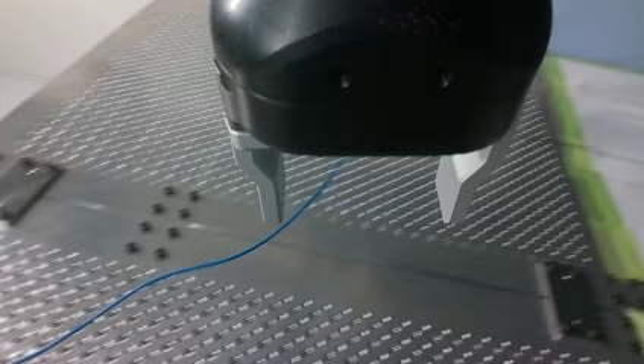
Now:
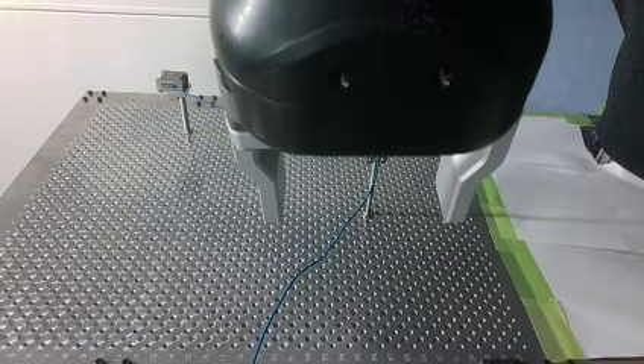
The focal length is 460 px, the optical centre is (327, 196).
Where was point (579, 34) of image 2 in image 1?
out of view
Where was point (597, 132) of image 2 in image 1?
out of view
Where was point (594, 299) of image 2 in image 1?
out of view
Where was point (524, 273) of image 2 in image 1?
[598, 200]
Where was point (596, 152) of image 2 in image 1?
out of view
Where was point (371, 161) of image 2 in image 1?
hidden
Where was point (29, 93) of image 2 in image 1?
out of view
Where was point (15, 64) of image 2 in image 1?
out of view
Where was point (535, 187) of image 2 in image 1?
[618, 132]
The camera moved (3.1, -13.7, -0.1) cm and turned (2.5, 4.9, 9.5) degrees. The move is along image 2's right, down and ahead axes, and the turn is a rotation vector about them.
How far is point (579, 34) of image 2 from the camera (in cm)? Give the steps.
Same point in image 1: out of view, so can't triangulate
Estimated depth: about 125.3 cm
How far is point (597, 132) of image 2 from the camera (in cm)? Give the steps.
Same point in image 1: out of view, so can't triangulate
Estimated depth: about 105.2 cm
